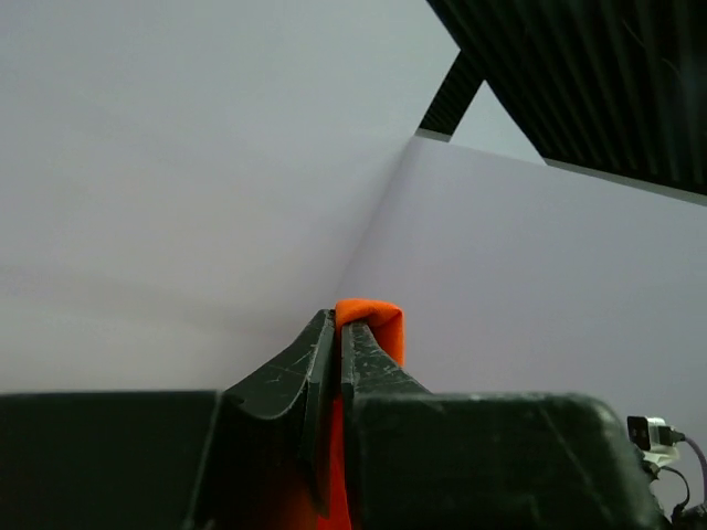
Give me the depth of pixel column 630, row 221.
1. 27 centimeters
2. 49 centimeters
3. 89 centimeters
3
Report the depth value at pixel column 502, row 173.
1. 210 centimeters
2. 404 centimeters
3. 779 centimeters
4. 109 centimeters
4
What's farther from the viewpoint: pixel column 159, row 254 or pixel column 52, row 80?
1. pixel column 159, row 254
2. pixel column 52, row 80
1
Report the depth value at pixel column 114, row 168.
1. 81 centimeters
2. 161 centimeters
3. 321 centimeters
1
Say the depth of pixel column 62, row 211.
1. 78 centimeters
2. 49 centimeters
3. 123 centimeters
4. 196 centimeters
1
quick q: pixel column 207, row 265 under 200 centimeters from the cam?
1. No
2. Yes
2
